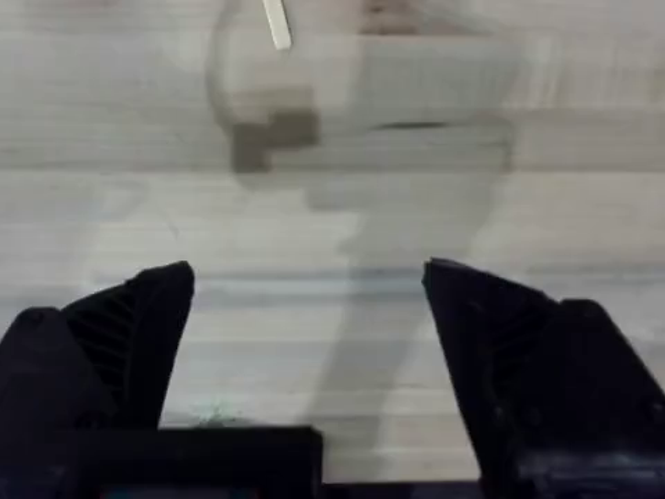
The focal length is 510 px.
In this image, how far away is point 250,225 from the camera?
37.8cm

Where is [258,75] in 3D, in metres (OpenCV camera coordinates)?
(-0.050, -0.116, 0.334)

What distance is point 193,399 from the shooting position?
444mm

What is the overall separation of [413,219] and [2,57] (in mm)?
302

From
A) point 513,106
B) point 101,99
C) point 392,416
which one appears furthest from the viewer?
point 392,416

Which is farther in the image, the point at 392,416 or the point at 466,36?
the point at 392,416

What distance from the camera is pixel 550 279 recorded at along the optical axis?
423mm

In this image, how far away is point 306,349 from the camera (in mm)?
431

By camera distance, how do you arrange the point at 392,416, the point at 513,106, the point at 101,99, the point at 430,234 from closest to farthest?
the point at 101,99 → the point at 513,106 → the point at 430,234 → the point at 392,416

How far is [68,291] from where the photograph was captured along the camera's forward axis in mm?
387

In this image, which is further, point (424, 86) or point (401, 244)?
point (401, 244)

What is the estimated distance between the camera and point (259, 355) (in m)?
0.43

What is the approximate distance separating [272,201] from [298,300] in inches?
3.42

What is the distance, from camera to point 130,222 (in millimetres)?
368

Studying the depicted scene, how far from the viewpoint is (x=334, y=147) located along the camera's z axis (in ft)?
1.18

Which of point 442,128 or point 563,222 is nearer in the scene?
point 442,128

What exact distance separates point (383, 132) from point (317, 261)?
0.11 m

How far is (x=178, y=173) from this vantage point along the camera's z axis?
356 mm

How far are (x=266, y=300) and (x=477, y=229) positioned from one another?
0.17 m

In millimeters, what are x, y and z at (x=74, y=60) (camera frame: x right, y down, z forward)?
(-168, -123, 319)

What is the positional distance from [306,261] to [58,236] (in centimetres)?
18.7

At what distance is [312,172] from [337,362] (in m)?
0.17

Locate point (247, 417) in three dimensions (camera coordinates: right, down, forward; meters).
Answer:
(-0.078, 0.153, 0.458)
